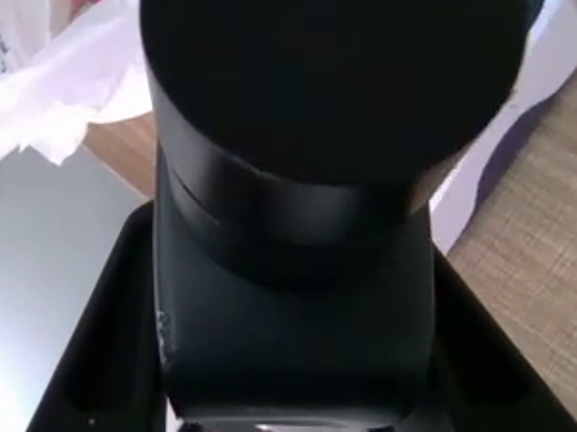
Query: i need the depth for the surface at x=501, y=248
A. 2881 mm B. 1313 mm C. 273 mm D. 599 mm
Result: C.
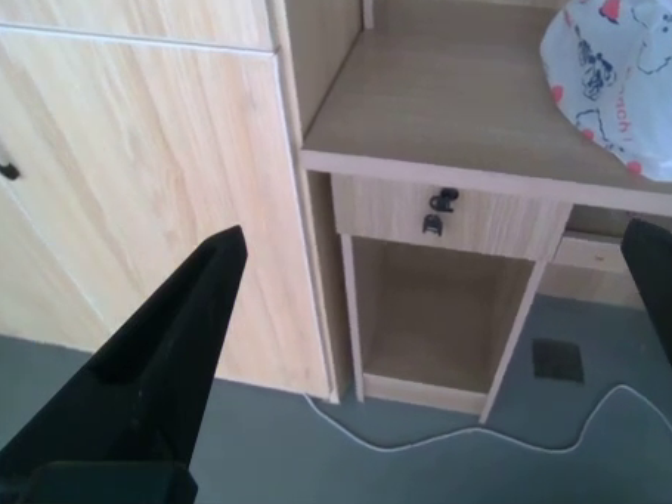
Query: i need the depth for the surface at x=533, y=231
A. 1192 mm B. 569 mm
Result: B.
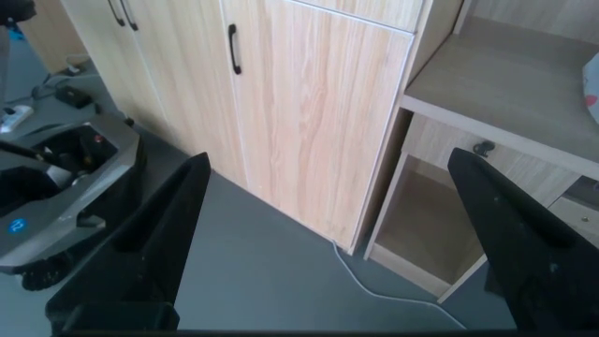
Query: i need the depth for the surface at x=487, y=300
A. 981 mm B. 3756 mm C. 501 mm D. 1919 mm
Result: A.
